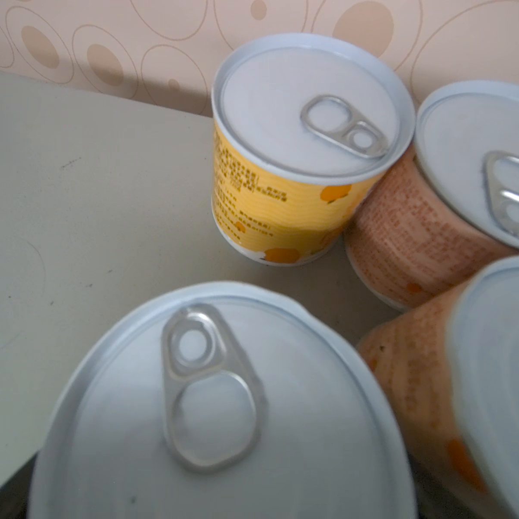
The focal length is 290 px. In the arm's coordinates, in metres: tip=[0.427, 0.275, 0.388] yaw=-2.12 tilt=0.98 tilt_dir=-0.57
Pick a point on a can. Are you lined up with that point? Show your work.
Can: pixel (311, 105)
Going straight down, the gripper lands at: (216, 424)
Error right in the picture ≈ 0.035 m
Error up in the picture ≈ 0.096 m
Picture right, in the arm's axes = (cos(yaw), sin(yaw)) = (cos(-2.12), sin(-2.12)) = (-0.522, -0.853)
Picture up, in the arm's axes = (-sin(yaw), cos(yaw)) = (0.853, -0.522)
Move = error right * picture right + error up * picture up = 0.035 * (-0.522, -0.853) + 0.096 * (0.853, -0.522) = (0.064, -0.080) m
Target = tip + move = (0.427, 0.275) + (0.064, -0.080) = (0.491, 0.195) m
Length of the move = sqrt(0.064^2 + (-0.080)^2) = 0.102 m
Lined up (within 0.02 m)? 0.102 >= 0.02, so no
